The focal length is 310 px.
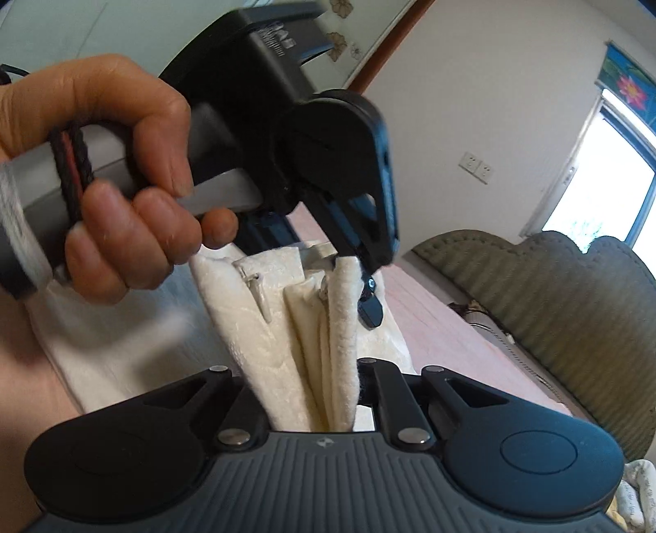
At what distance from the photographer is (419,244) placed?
1532mm

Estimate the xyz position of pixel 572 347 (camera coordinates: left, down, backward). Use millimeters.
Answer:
(-1260, 343, -1177)

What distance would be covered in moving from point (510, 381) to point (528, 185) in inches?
48.59

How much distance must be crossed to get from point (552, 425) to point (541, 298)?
156.7 cm

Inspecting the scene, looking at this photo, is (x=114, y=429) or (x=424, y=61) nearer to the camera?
(x=114, y=429)

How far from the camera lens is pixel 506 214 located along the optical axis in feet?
4.418

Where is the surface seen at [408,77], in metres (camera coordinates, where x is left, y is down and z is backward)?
(-0.464, -1.176, -1.439)

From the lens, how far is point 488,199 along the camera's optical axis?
1378 mm

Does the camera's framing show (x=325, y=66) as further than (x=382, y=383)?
Yes

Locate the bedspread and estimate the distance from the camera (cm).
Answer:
[451,344], 47.9 cm

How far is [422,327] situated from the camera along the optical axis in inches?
18.26

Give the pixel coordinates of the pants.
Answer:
(286,328)

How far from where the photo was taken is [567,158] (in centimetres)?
117.1

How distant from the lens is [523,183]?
4.247ft

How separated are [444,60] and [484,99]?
0.336 m

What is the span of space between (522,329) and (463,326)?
3.145 ft

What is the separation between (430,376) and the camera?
8.4 centimetres

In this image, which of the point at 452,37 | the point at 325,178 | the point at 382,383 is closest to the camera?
the point at 382,383

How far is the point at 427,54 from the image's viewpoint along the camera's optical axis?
1.371m
